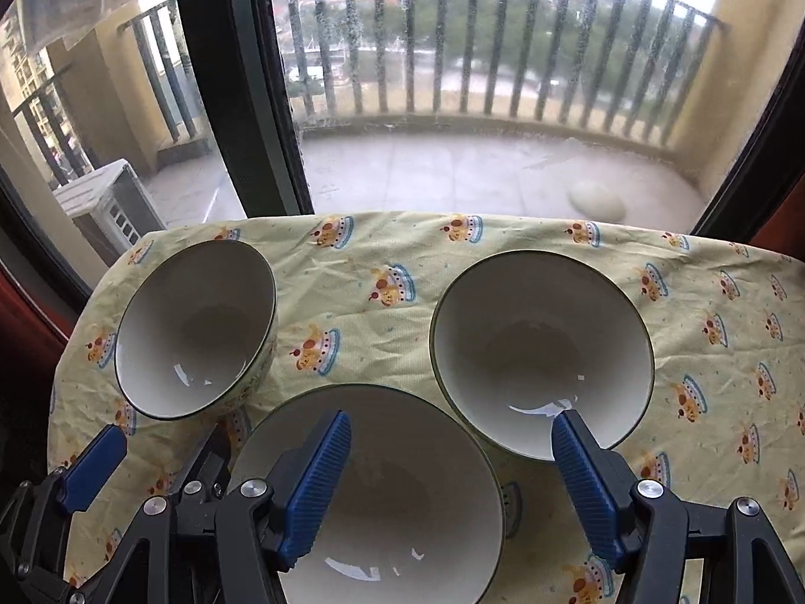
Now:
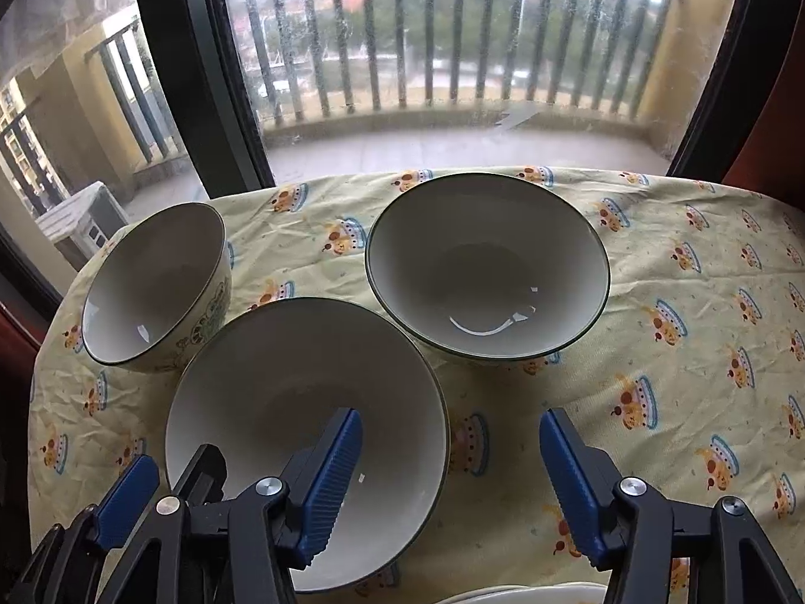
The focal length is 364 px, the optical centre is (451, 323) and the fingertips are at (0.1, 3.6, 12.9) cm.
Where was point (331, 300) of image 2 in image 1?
[392, 390]
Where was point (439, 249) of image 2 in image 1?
[495, 327]
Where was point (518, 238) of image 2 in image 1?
[570, 320]
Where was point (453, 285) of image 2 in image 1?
[506, 365]
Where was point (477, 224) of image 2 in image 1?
[532, 301]
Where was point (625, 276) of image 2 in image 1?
[659, 351]
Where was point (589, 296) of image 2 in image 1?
[635, 397]
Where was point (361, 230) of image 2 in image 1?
[409, 280]
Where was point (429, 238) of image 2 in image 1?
[487, 315]
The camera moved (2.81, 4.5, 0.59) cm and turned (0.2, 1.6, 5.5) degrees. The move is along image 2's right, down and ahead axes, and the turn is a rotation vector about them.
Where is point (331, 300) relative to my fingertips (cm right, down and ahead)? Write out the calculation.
Same point in image 1: (392, 390)
Lens distortion: small
Corrected for the turn = (392, 390) rotated by (-0.2, -1.6, -5.5) degrees = (388, 397)
Shift in y = 397 − 300 = 97 px
Pixels from centre = 397 − 323 = 74 px
Depth = (focal length × move down − pixels from centre × move ahead) ÷ shift = (364 × 4.5 − 74 × 0.59) ÷ 97 = (1638 − 43.66) ÷ 97 = 1594.34 ÷ 97 = 16.4 cm
Right of the camera ≈ -5.6 cm
Down from the camera ≈ -1.1 cm
Offset = (right, down, depth) − fingertips = (-5.6, -1.1, 16.4) − (0.1, 3.6, 12.9) = (-5.7, -4.7, 3.5) cm
Is that point where the fingertips would close? no
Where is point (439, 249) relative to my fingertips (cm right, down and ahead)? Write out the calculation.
Same point in image 1: (495, 327)
Lens distortion: small
Corrected for the turn = (495, 327) rotated by (-0.2, -1.6, -5.5) degrees = (485, 325)
Shift in y = 325 − 249 = 76 px
Pixels from centre = 325 − 323 = 2 px
Depth = (focal length × move down − pixels from centre × move ahead) ÷ shift = (364 × 4.5 − 2 × 0.59) ÷ 76 = (1638 − 1.18) ÷ 76 = 1636.82 ÷ 76 = 21.5 cm
Right of the camera = (x − centre x) × depth ÷ focal length = (439 − 451) × 21.5 ÷ 364 = -0.7 cm
Down from the camera = (y − centre y) × depth ÷ focal length = (249 − 323) × 21.5 ÷ 364 = -4.4 cm
Offset = (right, down, depth) − fingertips = (-0.7, -4.4, 21.5) − (0.1, 3.6, 12.9) = (-0.8, -8.0, 8.6) cm
Is that point where the fingertips would close? no
